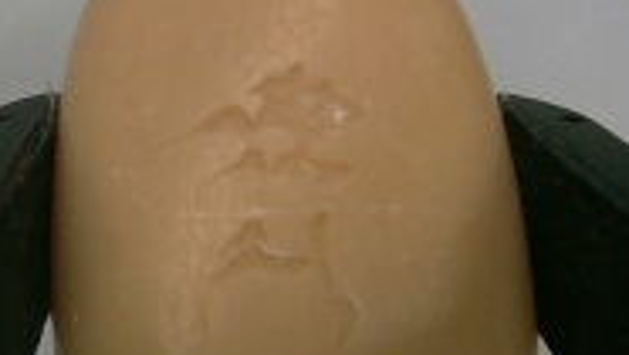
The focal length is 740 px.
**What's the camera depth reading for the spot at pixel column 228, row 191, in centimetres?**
7.4 cm

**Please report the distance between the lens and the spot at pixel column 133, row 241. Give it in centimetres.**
7.4 cm

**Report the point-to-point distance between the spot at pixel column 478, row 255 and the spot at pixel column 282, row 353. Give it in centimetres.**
2.3 cm

